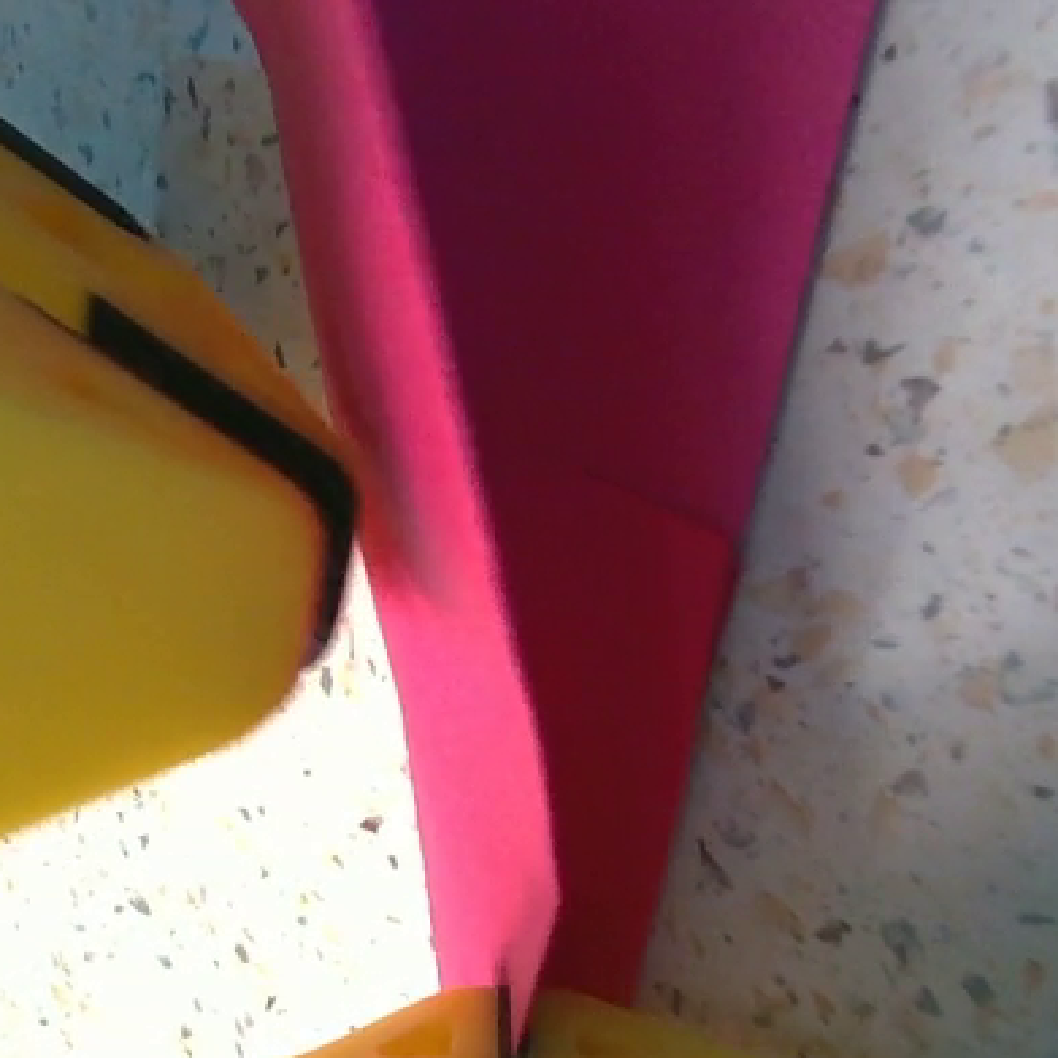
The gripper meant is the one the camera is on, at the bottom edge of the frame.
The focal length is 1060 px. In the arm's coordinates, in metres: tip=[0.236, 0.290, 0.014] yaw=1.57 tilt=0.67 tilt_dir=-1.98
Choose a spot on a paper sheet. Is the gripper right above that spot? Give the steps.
Paper sheet: pixel (637, 288)
Spot straight below the gripper: (559, 1007)
Offset right in the picture ≈ 0.010 m
Offset up in the picture ≈ 0.063 m
Picture right, in the arm's axes = (cos(yaw), sin(yaw)) = (cos(1.57), sin(1.57)) = (0.001, 1.000)
Picture up, in the arm's axes = (-sin(yaw), cos(yaw)) = (-1.000, 0.001)
Move = offset right * picture right + offset up * picture up = 0.010 * (0.001, 1.000) + 0.063 * (-1.000, 0.001) = (-0.063, 0.010) m
New position = tip + move = (0.236, 0.290) + (-0.063, 0.010) = (0.173, 0.300) m
Distance to move = sqrt((-0.063)^2 + 0.010^2) = 0.064 m
Lined up (within 0.02 m)? 0.064 >= 0.02, so no
